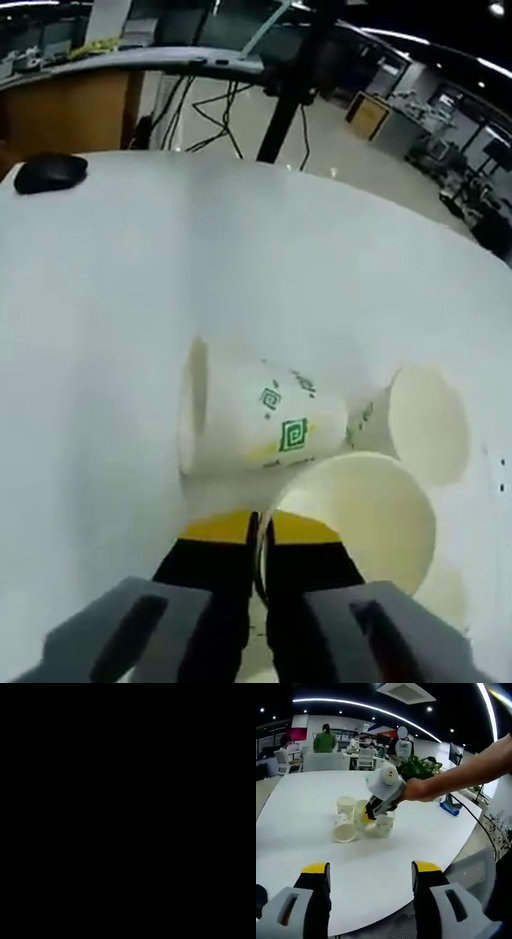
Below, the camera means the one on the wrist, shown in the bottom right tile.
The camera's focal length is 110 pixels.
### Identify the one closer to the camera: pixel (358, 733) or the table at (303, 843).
The table at (303, 843)

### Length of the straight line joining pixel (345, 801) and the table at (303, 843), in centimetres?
21.5cm

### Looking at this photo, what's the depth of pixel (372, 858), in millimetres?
319mm

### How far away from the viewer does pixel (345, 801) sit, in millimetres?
403mm

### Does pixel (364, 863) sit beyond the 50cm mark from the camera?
No

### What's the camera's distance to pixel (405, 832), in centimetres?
46.6cm

